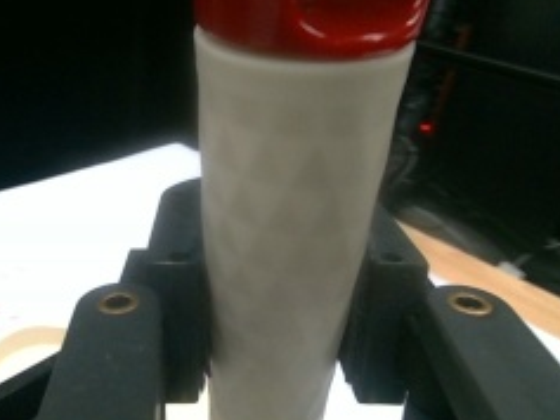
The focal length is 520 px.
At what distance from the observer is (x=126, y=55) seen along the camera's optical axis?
1318 millimetres

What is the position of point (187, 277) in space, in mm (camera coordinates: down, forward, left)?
(10, 76, 14)

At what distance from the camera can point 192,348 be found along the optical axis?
79mm

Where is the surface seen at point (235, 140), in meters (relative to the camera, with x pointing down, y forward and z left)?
(-0.008, 0.060, 0.005)

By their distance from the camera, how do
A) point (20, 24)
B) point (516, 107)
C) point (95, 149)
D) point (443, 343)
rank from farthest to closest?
point (516, 107)
point (95, 149)
point (20, 24)
point (443, 343)

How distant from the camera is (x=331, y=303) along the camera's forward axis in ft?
0.25

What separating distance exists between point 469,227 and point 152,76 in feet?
4.08

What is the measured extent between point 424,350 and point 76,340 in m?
0.05

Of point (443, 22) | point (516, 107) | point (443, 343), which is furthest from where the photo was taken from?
point (443, 22)

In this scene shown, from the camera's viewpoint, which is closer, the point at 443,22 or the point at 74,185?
the point at 74,185

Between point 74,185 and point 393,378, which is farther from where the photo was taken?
point 74,185

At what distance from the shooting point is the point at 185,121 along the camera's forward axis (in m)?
1.60

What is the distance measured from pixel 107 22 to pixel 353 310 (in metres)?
1.32

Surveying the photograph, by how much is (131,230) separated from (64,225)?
0.06 metres

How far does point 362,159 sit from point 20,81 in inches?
47.56

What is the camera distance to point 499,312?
73mm

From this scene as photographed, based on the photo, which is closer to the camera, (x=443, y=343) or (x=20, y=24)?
(x=443, y=343)

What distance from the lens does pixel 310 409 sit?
89mm

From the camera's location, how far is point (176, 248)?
3.13 inches

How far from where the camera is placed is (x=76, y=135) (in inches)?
50.01

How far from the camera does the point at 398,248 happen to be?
0.08m

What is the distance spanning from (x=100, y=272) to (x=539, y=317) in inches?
14.83

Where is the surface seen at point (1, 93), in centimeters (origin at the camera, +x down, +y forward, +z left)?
(-25.6, 105.4, 60.8)
